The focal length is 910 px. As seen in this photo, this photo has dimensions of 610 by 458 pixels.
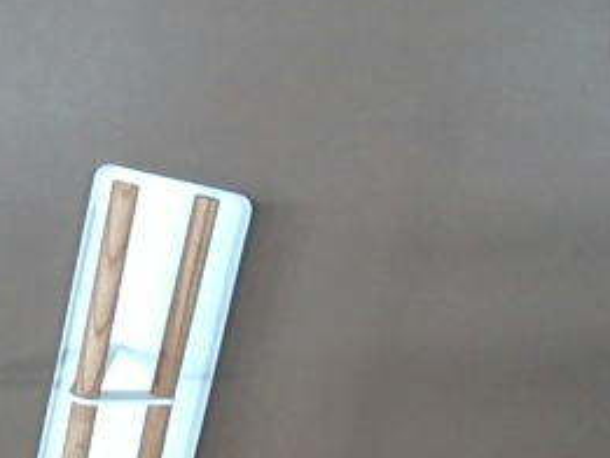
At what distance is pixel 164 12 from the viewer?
1.929 ft

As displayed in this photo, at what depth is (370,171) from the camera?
1.988ft

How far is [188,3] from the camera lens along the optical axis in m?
0.59

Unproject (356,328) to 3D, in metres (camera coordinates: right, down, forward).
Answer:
(0.034, 0.068, 0.616)

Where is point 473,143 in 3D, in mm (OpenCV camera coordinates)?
(110, -55, 608)

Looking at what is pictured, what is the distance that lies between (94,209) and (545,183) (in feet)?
0.98

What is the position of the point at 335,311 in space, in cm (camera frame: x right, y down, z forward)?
(2.0, 5.7, 61.4)

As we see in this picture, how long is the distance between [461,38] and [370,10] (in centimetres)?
6.2

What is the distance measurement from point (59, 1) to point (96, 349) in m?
0.24

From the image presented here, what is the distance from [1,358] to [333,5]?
12.67 inches

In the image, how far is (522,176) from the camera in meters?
0.61

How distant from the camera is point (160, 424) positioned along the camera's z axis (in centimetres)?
51.1

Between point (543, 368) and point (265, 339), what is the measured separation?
0.19 metres

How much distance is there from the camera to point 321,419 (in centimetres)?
62.1

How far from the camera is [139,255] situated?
0.59 meters

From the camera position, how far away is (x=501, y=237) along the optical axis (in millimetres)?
616

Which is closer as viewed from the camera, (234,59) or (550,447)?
(234,59)

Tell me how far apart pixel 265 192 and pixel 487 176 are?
0.482ft

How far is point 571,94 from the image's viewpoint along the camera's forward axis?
1.999 feet
